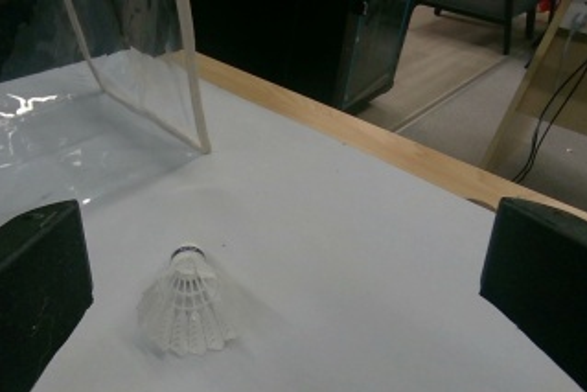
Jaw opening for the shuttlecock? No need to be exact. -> ~55 millimeters
